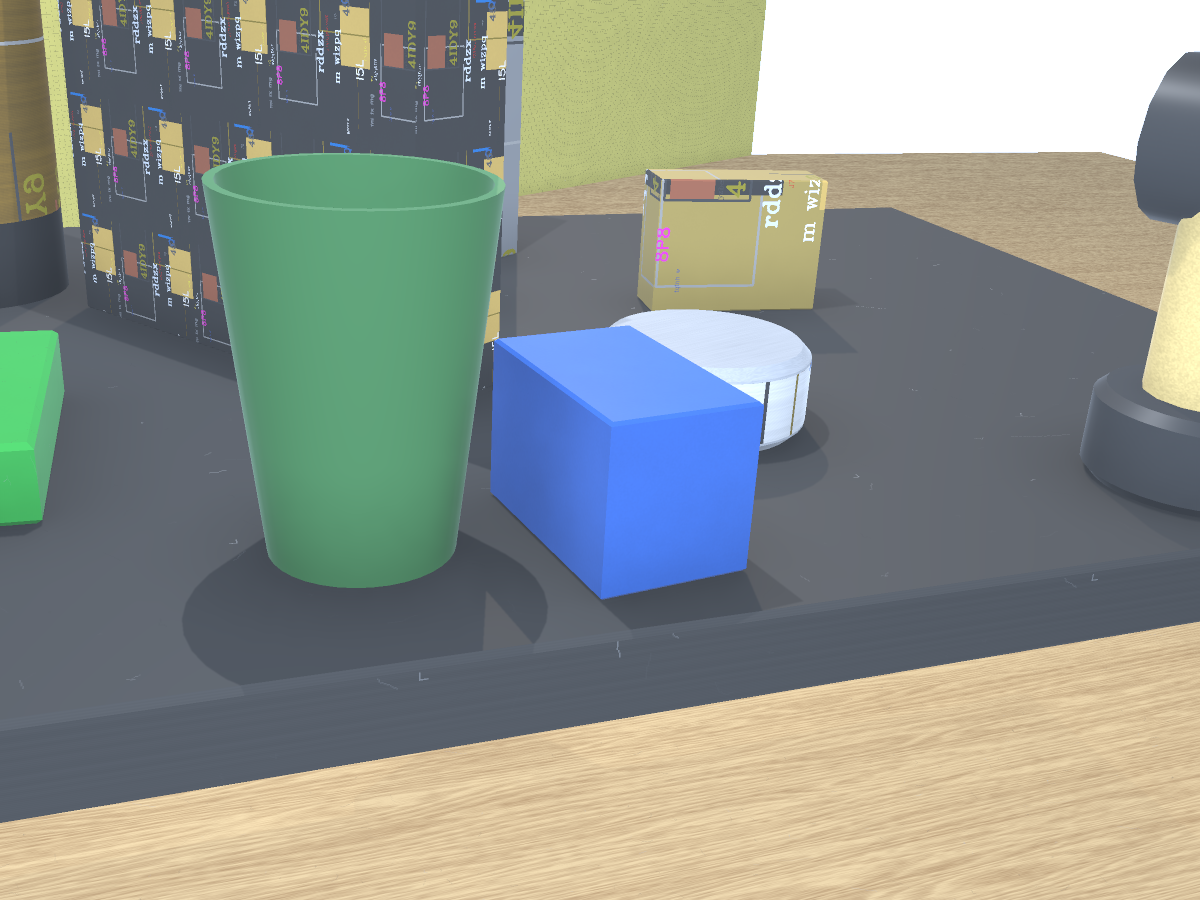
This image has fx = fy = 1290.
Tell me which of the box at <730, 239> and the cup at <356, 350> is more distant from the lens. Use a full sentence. Of the box at <730, 239> and the cup at <356, 350>, the more distant from the viewpoint is the box.
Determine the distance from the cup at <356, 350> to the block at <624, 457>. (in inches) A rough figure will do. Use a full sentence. The estimated distance from the block at <624, 457> to the cup at <356, 350> is 3 inches.
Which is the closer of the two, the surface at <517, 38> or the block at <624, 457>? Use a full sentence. Between the surface at <517, 38> and the block at <624, 457>, the one more in the foreground is the block at <624, 457>.
